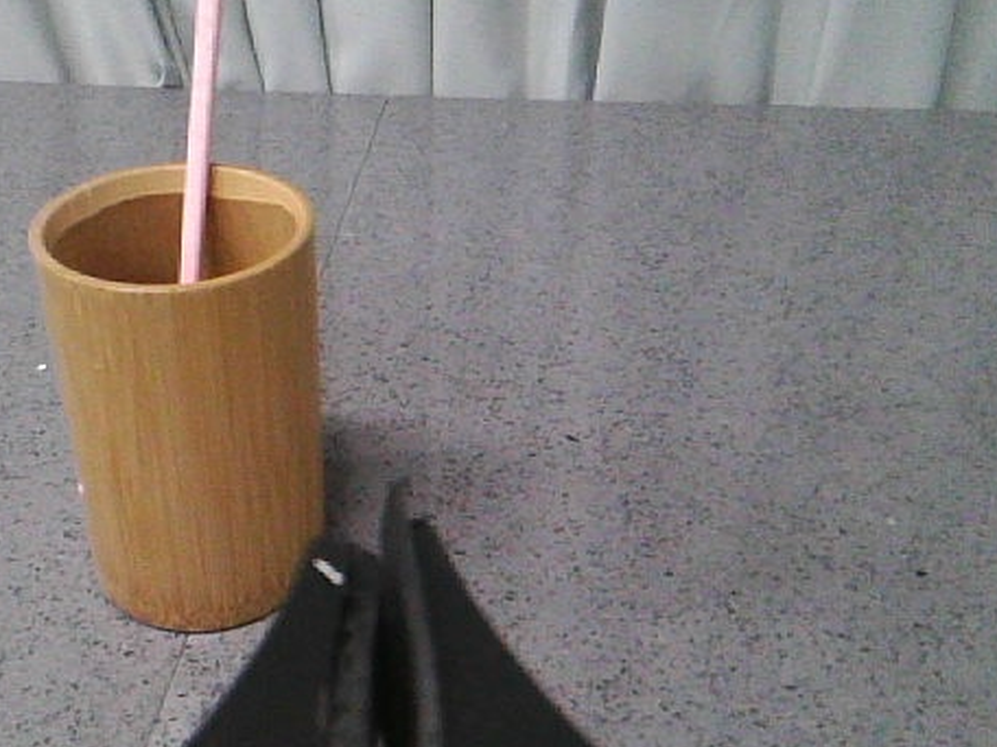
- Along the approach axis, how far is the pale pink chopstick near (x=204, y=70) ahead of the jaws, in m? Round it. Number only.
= 0.23
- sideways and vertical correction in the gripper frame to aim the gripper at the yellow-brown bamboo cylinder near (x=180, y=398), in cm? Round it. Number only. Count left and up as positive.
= [5, -5]
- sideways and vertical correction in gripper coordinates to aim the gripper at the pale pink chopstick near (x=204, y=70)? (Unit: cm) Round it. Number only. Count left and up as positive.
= [5, 3]
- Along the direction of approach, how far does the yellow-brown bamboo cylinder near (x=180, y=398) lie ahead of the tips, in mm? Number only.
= 171
